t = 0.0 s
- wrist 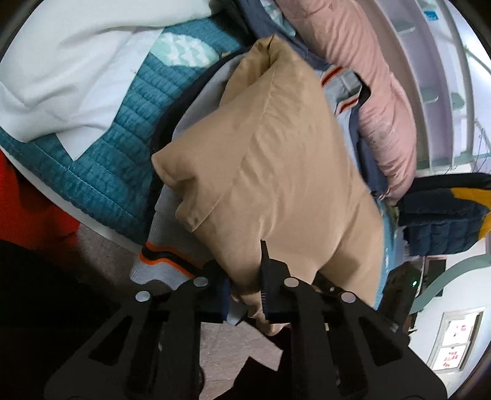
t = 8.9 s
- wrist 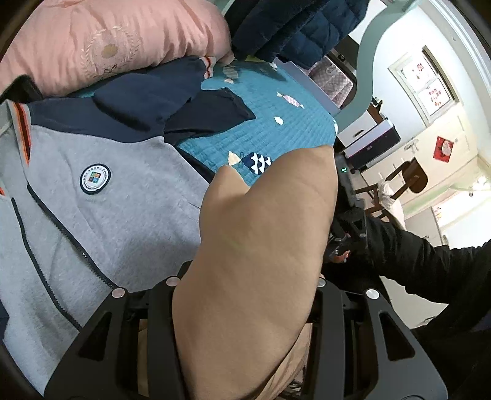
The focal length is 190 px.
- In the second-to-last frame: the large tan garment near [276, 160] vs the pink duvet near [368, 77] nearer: The large tan garment.
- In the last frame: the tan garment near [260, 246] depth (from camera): 7.1 cm.
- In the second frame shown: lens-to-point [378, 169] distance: 208.0 cm.
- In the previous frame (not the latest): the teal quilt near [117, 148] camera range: 11.8 cm.
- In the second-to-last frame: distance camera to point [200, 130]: 9.9 cm.
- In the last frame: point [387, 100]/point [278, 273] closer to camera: Point [278, 273].
